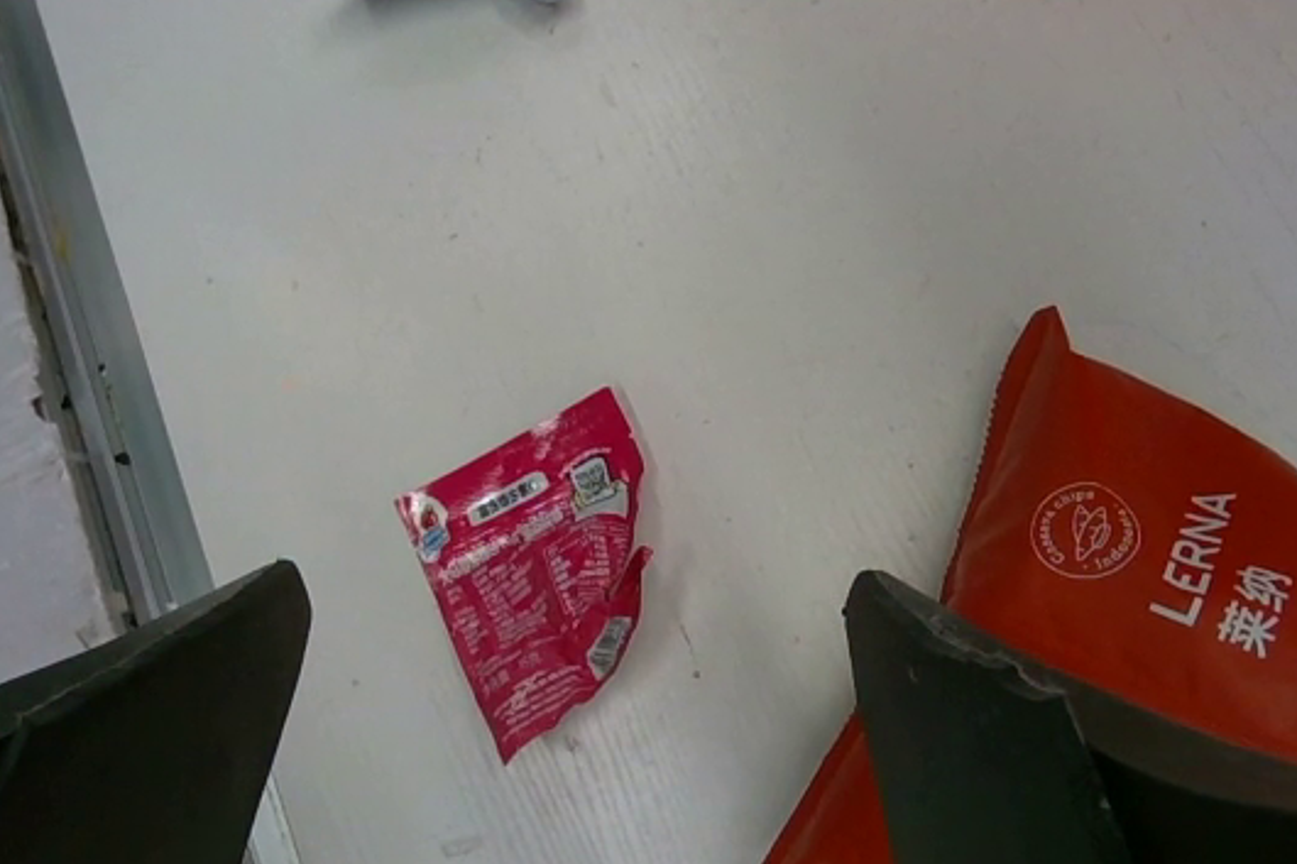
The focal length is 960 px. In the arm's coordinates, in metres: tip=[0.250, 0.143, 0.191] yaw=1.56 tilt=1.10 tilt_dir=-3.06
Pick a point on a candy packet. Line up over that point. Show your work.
Candy packet: pixel (524, 534)
Going straight down, the gripper lands at: (686, 642)
Gap right in the picture: about -0.055 m
Gap up in the picture: about 0.036 m
Picture right, in the arm's axes = (cos(yaw), sin(yaw)) = (cos(1.56), sin(1.56)) = (0.011, 1.000)
Picture up, in the arm's axes = (-sin(yaw), cos(yaw)) = (-1.000, 0.011)
Move = gap right * picture right + gap up * picture up = -0.055 * (0.011, 1.000) + 0.036 * (-1.000, 0.011) = (-0.037, -0.055) m
Goal = tip + move = (0.250, 0.143) + (-0.037, -0.055) = (0.213, 0.088) m
Distance to move = sqrt((-0.037)^2 + (-0.055)^2) = 0.066 m
Lined up to begin with (within 0.02 m)? 0.066 >= 0.02, so no
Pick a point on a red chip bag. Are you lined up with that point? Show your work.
Red chip bag: pixel (1156, 556)
Going straight down, the gripper lands at: (686, 642)
Gap right in the picture: about 0.122 m
Gap up in the picture: about 0.016 m
Picture right, in the arm's axes = (cos(yaw), sin(yaw)) = (cos(1.56), sin(1.56)) = (0.011, 1.000)
Picture up, in the arm's axes = (-sin(yaw), cos(yaw)) = (-1.000, 0.011)
Move = gap right * picture right + gap up * picture up = 0.122 * (0.011, 1.000) + 0.016 * (-1.000, 0.011) = (-0.015, 0.122) m
Goal = tip + move = (0.250, 0.143) + (-0.015, 0.122) = (0.235, 0.265) m
Distance to move = sqrt((-0.015)^2 + 0.122^2) = 0.123 m
Lined up (within 0.02 m)? 0.123 >= 0.02, so no
